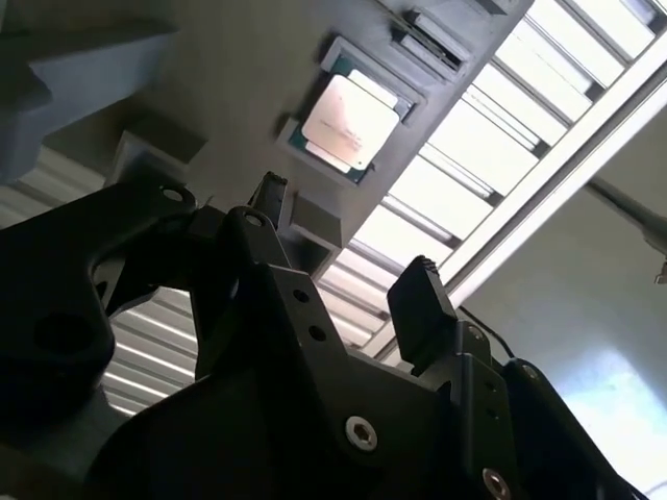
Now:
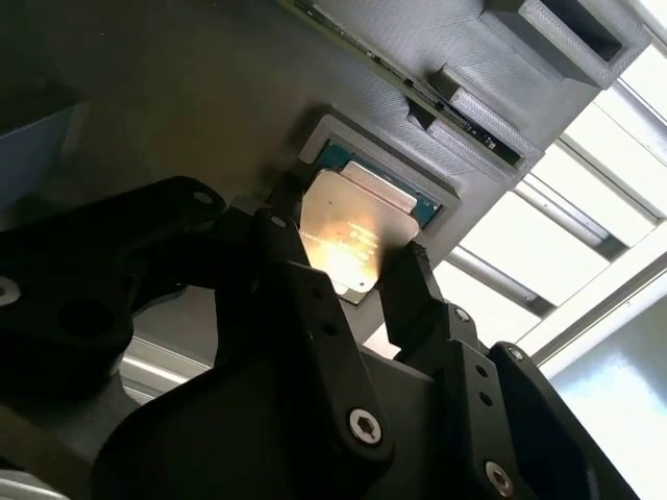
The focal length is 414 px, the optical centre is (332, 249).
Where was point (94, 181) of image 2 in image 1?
[180, 88]
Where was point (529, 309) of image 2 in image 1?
[486, 202]
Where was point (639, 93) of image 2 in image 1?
[544, 28]
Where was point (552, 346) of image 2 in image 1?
[503, 231]
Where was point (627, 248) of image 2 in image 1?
[550, 147]
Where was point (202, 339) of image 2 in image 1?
hidden
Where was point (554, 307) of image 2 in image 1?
[503, 197]
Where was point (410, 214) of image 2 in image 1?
[393, 109]
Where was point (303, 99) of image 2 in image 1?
[323, 29]
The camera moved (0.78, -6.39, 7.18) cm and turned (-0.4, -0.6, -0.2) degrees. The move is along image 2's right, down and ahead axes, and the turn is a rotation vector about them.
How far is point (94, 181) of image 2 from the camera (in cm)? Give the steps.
Same point in image 1: (180, 88)
Lens distortion: small
Without the rotation = (180, 88) rotated by (0.4, 0.6, 0.2) degrees = (185, 85)
Shift in y = 85 − 181 = -96 px
Pixels from centre = 85 − 249 = -164 px
Depth = (focal length × move down − pixels from centre × move ahead) ÷ shift = (414 × (-6.39) − (-164) × 7.18) ÷ (-96) = (-2645.46 − (-1177.52)) ÷ (-96) = -1467.94 ÷ (-96) = 15.3 cm
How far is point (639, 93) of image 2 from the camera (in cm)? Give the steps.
Same point in image 1: (544, 28)
Lens distortion: small
Without the rotation = (544, 28) rotated by (0.4, 0.6, 0.2) degrees = (551, 24)
Shift in x = 551 − 639 = -88 px
Pixels from centre = 551 − 332 = 219 px
Depth = (focal length × move right − pixels from centre × move ahead) ÷ shift = (414 × 0.78 − 219 × 7.18) ÷ (-88) = (322.92 − 1572.42) ÷ (-88) = -1249.5 ÷ (-88) = 14.2 cm
